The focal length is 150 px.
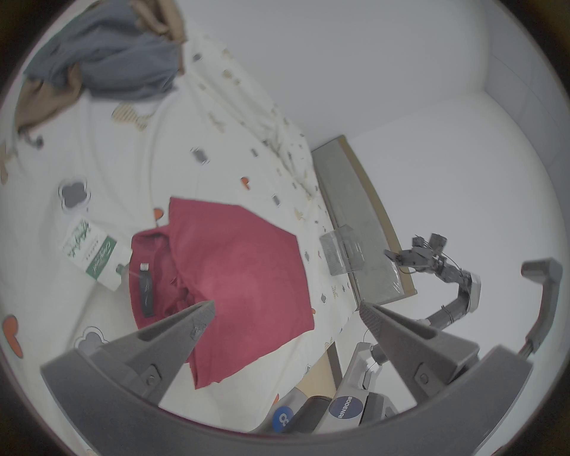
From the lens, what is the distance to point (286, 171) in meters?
0.738

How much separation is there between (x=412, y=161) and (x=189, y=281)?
66.91 inches

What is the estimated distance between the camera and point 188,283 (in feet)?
0.455

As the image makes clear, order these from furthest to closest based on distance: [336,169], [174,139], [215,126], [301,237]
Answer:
[336,169] > [301,237] > [215,126] > [174,139]

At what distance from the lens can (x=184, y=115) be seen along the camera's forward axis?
0.272m

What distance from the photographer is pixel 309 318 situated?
0.300m

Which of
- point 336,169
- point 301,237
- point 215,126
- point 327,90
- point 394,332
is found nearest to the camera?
point 394,332

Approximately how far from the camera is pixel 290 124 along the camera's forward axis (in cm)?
103.7

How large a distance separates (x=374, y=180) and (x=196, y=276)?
147.5 cm

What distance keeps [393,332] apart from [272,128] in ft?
2.411

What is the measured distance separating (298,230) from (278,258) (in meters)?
0.322

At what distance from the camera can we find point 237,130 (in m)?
0.469

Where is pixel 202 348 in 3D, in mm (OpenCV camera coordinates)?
(-90, 132, 131)

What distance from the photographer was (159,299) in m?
0.141

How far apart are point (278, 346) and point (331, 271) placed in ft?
1.889

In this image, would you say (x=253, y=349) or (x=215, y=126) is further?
(x=215, y=126)

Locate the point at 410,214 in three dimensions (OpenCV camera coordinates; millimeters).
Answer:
(1012, -119, 1025)

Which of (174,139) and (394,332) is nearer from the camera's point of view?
(394,332)

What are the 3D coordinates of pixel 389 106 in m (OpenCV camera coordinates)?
(0.981, -1.149, 1.022)

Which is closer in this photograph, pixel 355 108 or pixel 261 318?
pixel 261 318

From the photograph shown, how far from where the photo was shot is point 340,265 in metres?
0.708

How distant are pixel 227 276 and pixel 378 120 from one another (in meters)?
1.827

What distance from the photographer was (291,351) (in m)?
0.298
